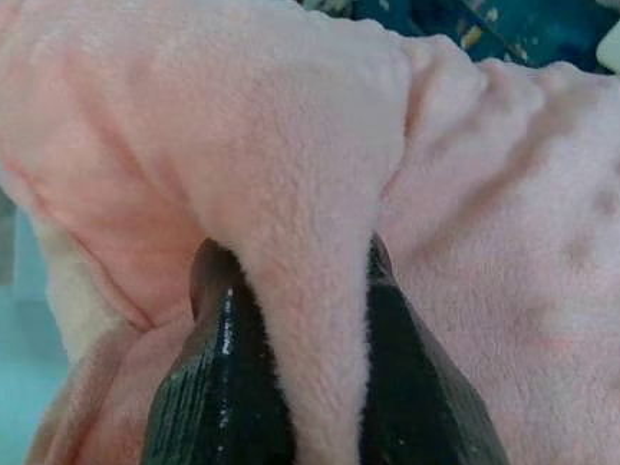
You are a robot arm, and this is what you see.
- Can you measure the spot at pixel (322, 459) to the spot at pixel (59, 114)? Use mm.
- Around 87 millimetres.
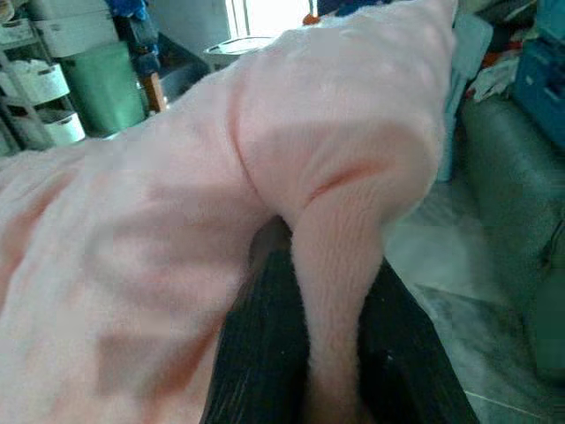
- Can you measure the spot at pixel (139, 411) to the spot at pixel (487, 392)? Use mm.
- Around 1011 millimetres.
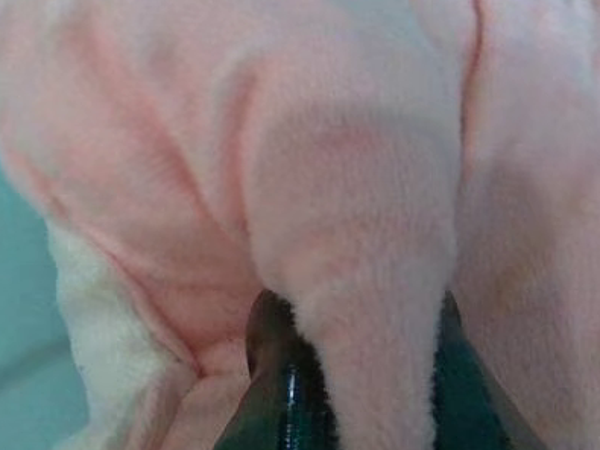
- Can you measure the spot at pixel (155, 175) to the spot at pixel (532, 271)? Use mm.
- Around 65 millimetres.
